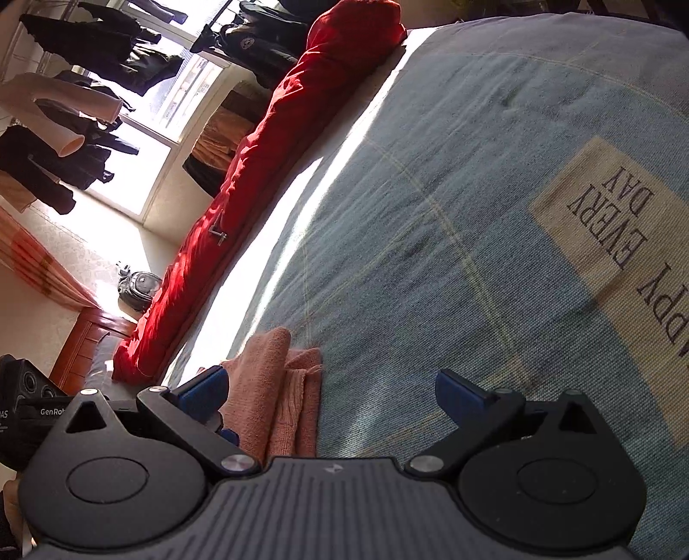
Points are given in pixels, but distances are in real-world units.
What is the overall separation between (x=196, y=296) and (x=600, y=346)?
1.018 meters

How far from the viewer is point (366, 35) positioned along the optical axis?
55.8cm

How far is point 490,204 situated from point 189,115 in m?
2.611

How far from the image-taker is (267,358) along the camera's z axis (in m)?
0.238

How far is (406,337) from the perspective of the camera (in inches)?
8.06

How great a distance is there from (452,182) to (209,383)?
0.227 metres

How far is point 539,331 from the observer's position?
0.132 meters

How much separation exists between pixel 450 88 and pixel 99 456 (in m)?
0.426

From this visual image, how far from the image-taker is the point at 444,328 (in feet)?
0.600

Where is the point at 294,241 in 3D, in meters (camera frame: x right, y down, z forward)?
(-0.056, -0.079, 0.453)

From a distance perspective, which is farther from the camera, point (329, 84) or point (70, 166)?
point (70, 166)

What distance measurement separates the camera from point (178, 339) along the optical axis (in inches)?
41.49

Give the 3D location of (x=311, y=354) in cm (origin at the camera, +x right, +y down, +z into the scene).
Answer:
(-1.8, 4.7, 26.2)

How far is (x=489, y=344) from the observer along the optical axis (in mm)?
154

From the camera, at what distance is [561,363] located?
117 mm

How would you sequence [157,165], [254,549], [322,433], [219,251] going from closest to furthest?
[254,549] → [322,433] → [219,251] → [157,165]

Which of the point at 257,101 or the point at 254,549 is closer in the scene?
the point at 254,549

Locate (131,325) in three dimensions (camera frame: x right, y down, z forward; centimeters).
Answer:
(-122.9, 17.5, 168.7)

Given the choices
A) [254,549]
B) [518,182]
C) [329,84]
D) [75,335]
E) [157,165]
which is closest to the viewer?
[254,549]

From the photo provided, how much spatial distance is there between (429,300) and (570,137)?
0.152 meters

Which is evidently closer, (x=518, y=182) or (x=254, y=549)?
(x=254, y=549)

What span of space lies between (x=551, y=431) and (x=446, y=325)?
0.124m

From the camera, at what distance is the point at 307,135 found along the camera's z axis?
70.0 centimetres
